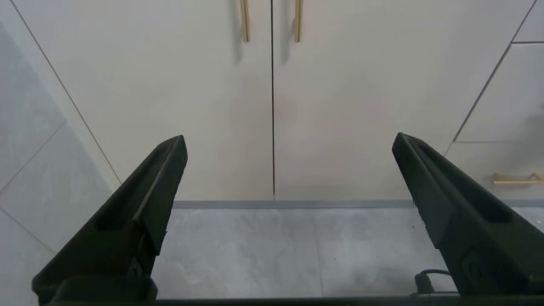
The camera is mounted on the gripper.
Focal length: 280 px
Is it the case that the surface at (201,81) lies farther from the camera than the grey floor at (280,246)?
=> no
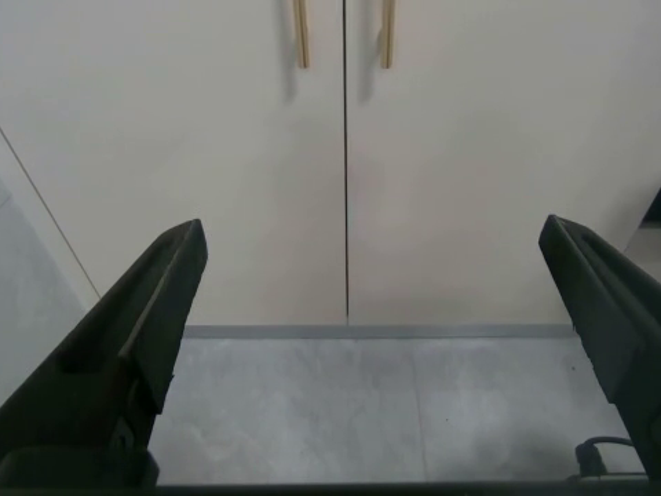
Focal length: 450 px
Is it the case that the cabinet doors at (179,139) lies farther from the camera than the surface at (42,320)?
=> no
